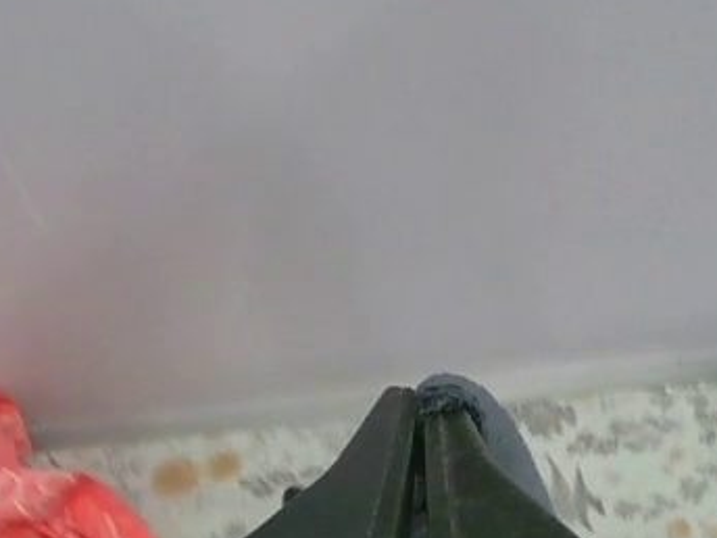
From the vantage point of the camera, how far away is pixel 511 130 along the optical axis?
0.605 m

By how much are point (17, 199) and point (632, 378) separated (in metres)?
0.526

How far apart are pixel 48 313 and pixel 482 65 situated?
0.369 metres

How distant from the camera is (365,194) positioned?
63.3 centimetres

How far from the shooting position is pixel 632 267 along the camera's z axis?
71.6cm

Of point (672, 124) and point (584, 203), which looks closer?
point (672, 124)

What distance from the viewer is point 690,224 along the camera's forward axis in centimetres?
68.7

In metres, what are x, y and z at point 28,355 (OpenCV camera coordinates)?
(-0.256, 0.068, 0.722)

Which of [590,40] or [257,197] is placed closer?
[590,40]

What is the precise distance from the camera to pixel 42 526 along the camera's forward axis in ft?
2.144

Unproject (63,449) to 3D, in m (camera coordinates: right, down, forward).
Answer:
(-0.249, 0.154, 0.784)

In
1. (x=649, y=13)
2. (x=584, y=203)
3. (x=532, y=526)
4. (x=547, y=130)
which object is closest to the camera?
(x=532, y=526)

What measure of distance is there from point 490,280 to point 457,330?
0.061 m

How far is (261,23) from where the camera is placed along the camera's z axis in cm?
52.8

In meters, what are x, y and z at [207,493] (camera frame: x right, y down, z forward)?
(-0.122, 0.185, 0.746)

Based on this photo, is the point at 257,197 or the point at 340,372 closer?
the point at 257,197

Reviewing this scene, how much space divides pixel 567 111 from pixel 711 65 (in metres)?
0.100

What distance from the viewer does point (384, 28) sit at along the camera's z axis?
54.0 centimetres

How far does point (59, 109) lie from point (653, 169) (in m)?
0.405

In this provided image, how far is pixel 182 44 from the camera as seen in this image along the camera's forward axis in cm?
53.4

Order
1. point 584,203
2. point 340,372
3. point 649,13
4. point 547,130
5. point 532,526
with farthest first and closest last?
point 340,372 → point 584,203 → point 547,130 → point 649,13 → point 532,526

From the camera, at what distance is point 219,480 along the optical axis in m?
0.752

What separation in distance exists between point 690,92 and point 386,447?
1.813 feet
